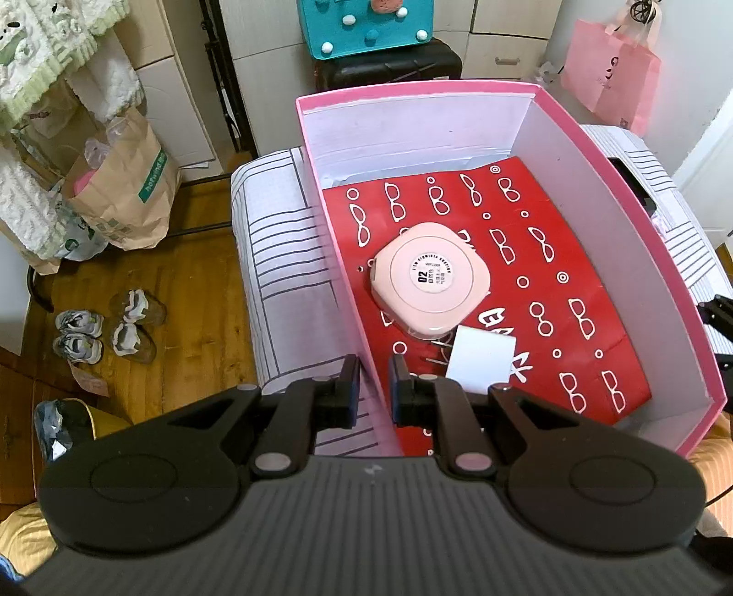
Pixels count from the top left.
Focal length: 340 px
Operator: How far back from the lens is the spot at (628,94)?
A. 60.0 centimeters
B. 112.2 centimeters
C. 32.1 centimeters
Robot: A.
Operator: Measure how much further back the spot at (309,236) is relative to the pink box at (627,231).
A. 11.2 centimeters
B. 8.0 centimeters
Robot: B.
Operator: distance the spot at (309,236) and the spot at (337,388)
A. 18.6 centimeters
B. 8.7 centimeters
Robot: A.
Operator: Range to the spot at (364,271)?
A. 24.9 centimeters
B. 41.0 centimeters
Robot: A.
Operator: I'm wondering how far the spot at (605,70) is from the pink box at (627,231).
A. 256.3 centimeters
B. 149.3 centimeters
C. 87.0 centimeters
Robot: C.
Operator: Can you estimate how far the spot at (628,94) is from the spot at (412,145)?
A. 82.5 centimeters
B. 172.2 centimeters
Robot: A.
Operator: I need the actual distance from the spot at (368,171) to the spot at (364,271), not the on-screen one.
A. 9.2 centimeters
B. 4.4 centimeters
Robot: A.
Operator: When you look at this picture and think about how far things are from the camera, which would you say is nearer, the spot at (368,171) or the spot at (605,70)?
A. the spot at (605,70)
B. the spot at (368,171)
Robot: B.
